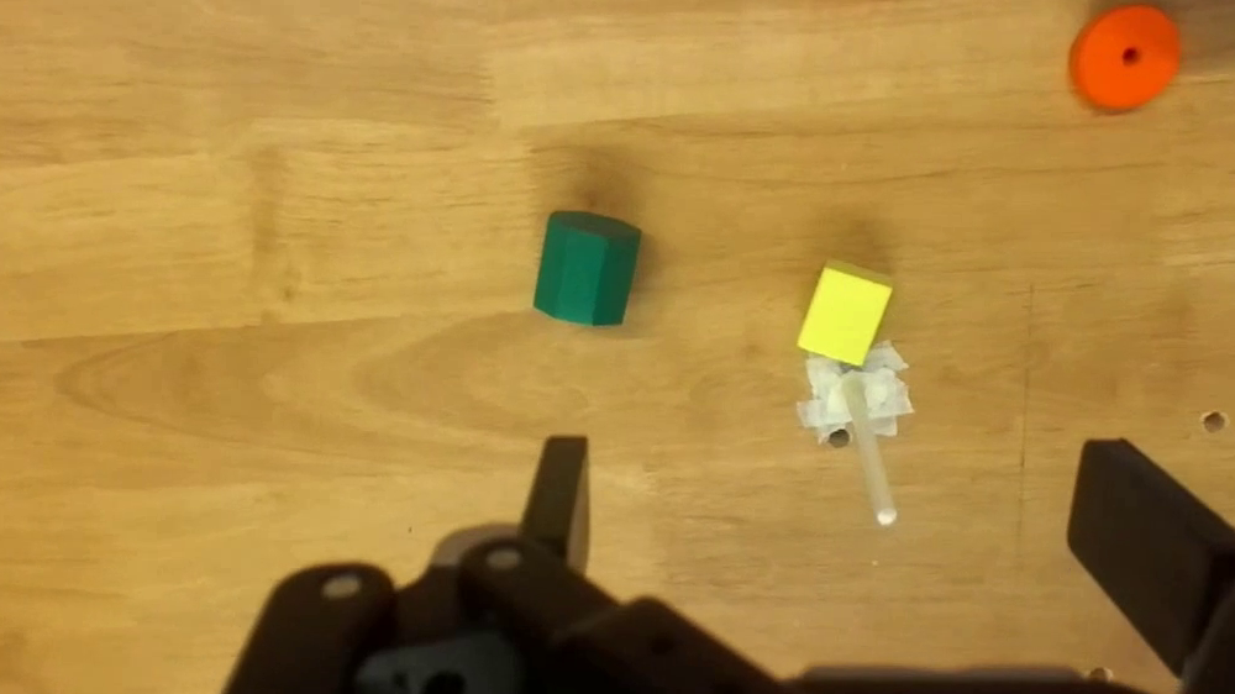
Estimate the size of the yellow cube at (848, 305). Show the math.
Actual size: about 3.8 cm
Edges: (830, 357), (861, 268)
Size in pixels = sqrt((861 - 830)^2 + (357 - 268)^2) = 94 px
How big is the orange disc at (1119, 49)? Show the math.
Actual size: about 3.7 cm
Edges: (1091, 21), (1160, 90)
Size in pixels = sqrt((1160 - 1091)^2 + (90 - 21)^2) = 98 px
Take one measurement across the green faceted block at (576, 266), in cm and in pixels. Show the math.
Actual size: about 3.6 cm
Edges: (541, 260), (632, 277)
Size in pixels = sqrt((632 - 541)^2 + (277 - 260)^2) = 93 px
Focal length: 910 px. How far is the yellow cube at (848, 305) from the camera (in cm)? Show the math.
Distance = focal length * actual size / size in pixels = 910 * 3.8 / 94 = 36.8 cm
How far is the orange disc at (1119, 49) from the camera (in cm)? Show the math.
Distance = focal length * actual size / size in pixels = 910 * 3.7 / 98 = 34.4 cm
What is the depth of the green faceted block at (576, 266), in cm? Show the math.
Distance = focal length * actual size / size in pixels = 910 * 3.6 / 93 = 35.2 cm
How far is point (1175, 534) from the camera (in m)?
0.13
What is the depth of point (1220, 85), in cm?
35.1
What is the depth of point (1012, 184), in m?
0.37
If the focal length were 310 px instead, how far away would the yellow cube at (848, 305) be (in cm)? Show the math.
Distance = focal length * actual size / size in pixels = 310 * 3.8 / 94 = 12.5 cm
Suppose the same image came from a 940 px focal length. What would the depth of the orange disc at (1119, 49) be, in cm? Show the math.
Distance = focal length * actual size / size in pixels = 940 * 3.7 / 98 = 35.5 cm
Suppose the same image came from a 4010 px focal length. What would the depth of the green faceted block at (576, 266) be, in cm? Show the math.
Distance = focal length * actual size / size in pixels = 4010 * 3.6 / 93 = 155.2 cm
